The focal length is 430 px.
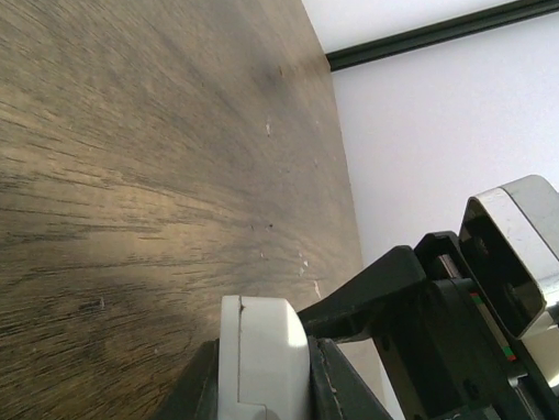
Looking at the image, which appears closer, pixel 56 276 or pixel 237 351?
pixel 237 351

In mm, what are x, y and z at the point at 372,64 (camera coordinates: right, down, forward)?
(186, -291, 864)

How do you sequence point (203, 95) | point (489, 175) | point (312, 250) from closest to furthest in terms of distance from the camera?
point (203, 95)
point (312, 250)
point (489, 175)

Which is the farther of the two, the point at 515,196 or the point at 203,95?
the point at 203,95

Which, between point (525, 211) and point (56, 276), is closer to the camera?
point (56, 276)

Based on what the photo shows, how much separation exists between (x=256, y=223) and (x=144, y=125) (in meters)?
0.111

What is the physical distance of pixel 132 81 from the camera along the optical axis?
0.147m

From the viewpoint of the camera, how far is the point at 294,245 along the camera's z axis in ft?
1.075

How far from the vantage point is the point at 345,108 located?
866 mm

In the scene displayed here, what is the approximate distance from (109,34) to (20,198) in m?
0.071

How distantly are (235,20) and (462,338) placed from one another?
23.3 centimetres

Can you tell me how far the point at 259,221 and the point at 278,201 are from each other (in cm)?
5.2

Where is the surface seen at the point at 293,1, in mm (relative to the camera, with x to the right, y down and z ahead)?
(18, -269, 554)

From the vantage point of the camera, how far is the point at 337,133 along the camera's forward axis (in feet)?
2.482

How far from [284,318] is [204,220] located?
0.110 meters

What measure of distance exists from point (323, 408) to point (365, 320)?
5.01 inches

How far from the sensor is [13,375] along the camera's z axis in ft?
0.277

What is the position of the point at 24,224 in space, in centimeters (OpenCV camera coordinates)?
(-5.7, 0.3, 9.3)

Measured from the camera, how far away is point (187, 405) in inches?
2.56

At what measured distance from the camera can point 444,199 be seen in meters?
0.793

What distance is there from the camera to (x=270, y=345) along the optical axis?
78 millimetres

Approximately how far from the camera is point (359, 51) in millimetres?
848

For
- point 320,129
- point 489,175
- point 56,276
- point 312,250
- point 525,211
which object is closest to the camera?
point 56,276
